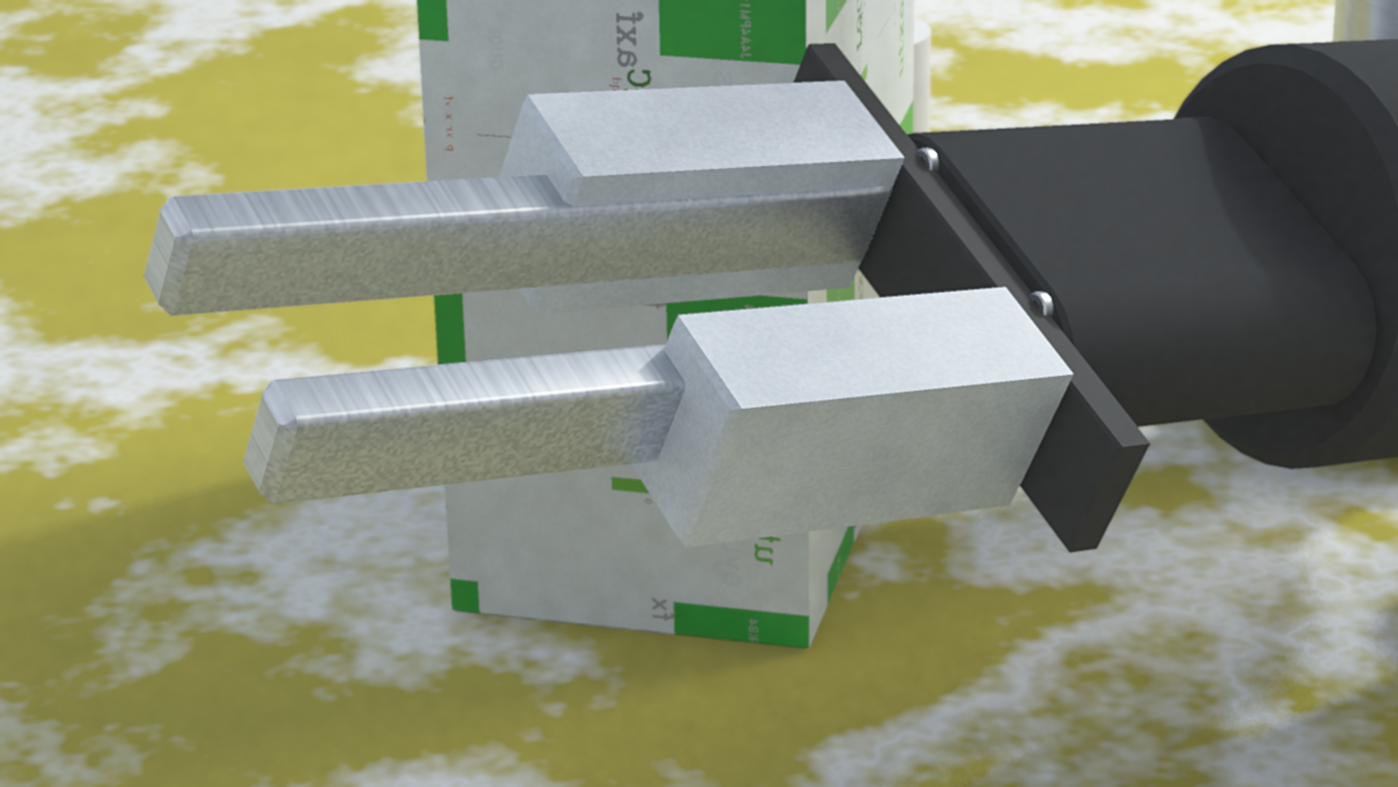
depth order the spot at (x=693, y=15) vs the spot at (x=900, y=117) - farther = The spot at (x=900, y=117)
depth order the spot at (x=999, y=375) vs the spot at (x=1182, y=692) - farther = The spot at (x=1182, y=692)
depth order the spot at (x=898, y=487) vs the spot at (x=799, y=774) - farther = The spot at (x=799, y=774)
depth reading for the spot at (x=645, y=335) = 57.3 centimeters
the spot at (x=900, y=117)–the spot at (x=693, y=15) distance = 9.9 centimeters
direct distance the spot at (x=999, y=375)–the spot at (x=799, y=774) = 11.9 centimeters
